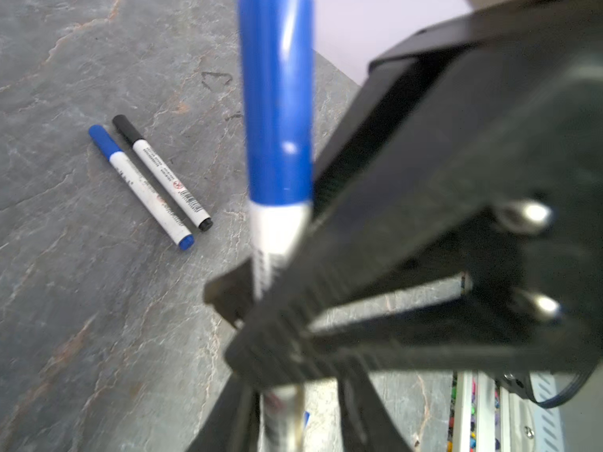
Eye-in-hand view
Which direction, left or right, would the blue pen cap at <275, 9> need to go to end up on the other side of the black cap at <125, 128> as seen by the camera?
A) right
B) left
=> B
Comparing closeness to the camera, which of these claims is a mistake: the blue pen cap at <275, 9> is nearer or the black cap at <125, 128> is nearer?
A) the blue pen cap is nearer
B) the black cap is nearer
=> B
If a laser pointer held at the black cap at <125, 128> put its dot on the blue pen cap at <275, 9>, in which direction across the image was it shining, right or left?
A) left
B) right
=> B
